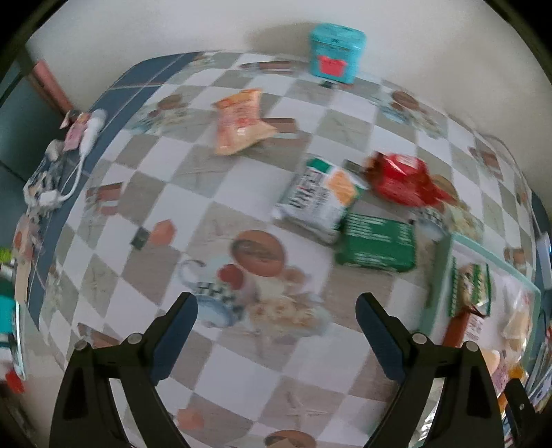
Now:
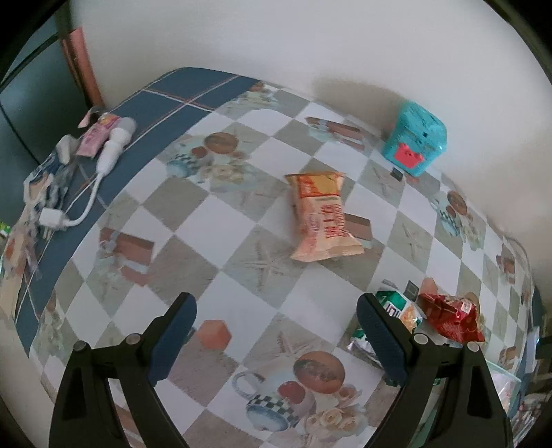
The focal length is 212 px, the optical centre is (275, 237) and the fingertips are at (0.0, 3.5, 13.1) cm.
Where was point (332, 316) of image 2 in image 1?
[262, 196]
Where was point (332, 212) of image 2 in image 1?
[244, 110]
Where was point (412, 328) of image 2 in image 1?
[352, 197]
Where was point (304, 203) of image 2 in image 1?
[222, 113]
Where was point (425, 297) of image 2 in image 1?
[366, 169]
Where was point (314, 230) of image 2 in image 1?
[227, 126]
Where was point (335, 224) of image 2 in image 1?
[245, 117]
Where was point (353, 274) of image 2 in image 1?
[280, 160]
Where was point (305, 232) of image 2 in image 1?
[222, 131]
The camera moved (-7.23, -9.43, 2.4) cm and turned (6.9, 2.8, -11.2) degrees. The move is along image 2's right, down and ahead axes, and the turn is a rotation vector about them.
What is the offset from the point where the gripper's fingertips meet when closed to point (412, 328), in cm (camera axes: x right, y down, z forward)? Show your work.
Same point in image 1: (352, 197)
Lens distortion: too large to triangulate
Estimated depth: about 16.4 cm
Right of the camera: about 13.6 cm
Down from the camera: about 9.1 cm
From the fingertips = (right, down, depth) - fingertips = (13.6, 9.1, 16.4) - (0.0, 3.5, 13.1) = (13.6, 5.6, 3.3) cm
Is that point where the fingertips would close? no
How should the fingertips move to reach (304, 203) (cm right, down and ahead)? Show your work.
Same point in image 1: (222, 113)
Lens distortion: too large to triangulate
Estimated depth: about 19.6 cm
Right of the camera = (x - centre x) * depth / focal length = (304 - 275) * 19.6 / 212 = 2.7 cm
Down from the camera = (y - centre y) * depth / focal length = (203 - 237) * 19.6 / 212 = -3.1 cm
From the fingertips = (right, down, depth) - fingertips = (2.7, -3.1, 19.6) - (0.0, 3.5, 13.1) = (2.7, -6.6, 6.5) cm
Is that point where the fingertips would close? no
